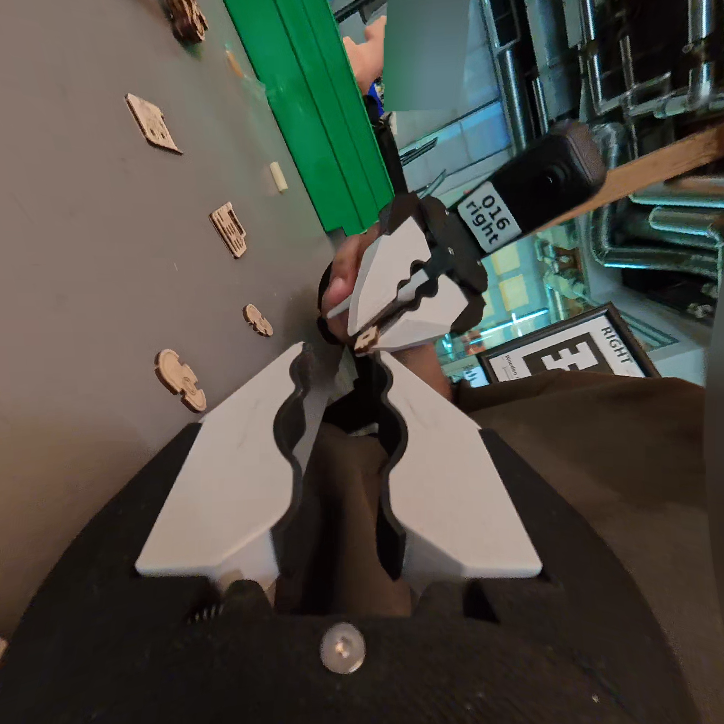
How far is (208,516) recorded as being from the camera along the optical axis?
2.71 inches

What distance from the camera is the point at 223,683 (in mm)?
43

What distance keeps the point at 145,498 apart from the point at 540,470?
27.3 cm

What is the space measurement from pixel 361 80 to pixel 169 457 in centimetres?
187.3

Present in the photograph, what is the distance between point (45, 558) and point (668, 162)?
3.41 metres

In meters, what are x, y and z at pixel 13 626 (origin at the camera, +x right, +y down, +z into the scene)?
(-0.077, 0.058, 0.076)

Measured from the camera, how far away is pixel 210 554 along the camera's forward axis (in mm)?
62

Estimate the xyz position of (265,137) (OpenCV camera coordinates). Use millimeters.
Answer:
(-102, -227, 408)

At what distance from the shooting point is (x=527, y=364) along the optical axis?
0.89 m

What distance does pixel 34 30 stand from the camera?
0.491 feet

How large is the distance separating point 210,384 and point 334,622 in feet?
0.47

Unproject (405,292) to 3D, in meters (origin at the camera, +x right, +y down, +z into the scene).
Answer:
(0.025, -0.039, 0.232)

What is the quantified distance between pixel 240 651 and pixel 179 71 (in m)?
0.33

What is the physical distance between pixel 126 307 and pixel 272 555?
11.8 cm

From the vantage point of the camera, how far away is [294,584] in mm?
183

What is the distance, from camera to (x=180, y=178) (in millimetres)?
215

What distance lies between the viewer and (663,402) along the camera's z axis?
1.033 feet

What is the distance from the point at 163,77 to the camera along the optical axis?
0.785 feet
